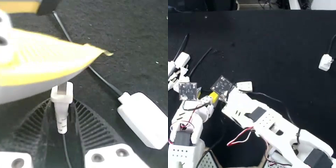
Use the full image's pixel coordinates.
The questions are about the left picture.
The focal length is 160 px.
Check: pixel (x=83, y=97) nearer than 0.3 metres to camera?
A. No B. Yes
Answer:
B
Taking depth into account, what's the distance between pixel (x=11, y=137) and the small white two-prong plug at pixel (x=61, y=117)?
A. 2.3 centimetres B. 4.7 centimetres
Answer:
B
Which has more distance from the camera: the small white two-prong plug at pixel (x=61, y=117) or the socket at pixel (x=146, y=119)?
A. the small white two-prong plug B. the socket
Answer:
B
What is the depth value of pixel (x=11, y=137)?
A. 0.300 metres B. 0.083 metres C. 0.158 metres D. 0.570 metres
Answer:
B
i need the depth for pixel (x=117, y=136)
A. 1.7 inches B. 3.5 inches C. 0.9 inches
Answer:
B
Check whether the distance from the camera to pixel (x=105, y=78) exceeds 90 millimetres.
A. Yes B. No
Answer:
A
